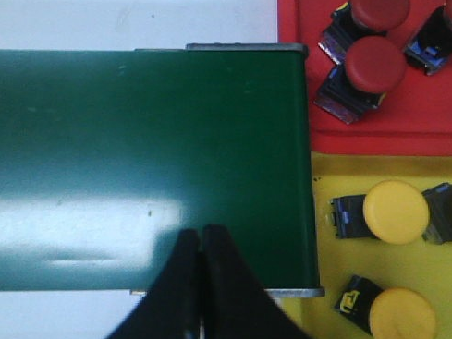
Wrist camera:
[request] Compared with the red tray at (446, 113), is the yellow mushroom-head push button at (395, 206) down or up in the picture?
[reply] down
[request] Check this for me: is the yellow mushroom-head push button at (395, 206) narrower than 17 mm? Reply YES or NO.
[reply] NO
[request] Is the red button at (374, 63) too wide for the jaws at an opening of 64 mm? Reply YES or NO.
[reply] NO
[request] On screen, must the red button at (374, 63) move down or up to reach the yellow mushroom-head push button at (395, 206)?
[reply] down
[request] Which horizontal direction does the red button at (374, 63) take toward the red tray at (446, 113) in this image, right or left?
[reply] right
